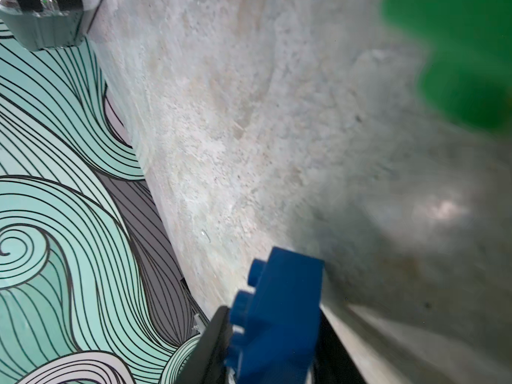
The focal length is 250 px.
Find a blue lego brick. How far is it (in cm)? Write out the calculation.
Position in the image: (269, 353)
Endpoints: (229, 316), (319, 324)
Size in the image = √((319 - 229)² + (324 - 316)²) = 90 px
True size ≈ 2.7 cm
Depth = focal length × true size / size in the image = 250 × 2.7 / 90 = 7.5 cm
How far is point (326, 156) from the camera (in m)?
0.072
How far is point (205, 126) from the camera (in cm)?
13.4
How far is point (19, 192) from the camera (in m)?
0.337
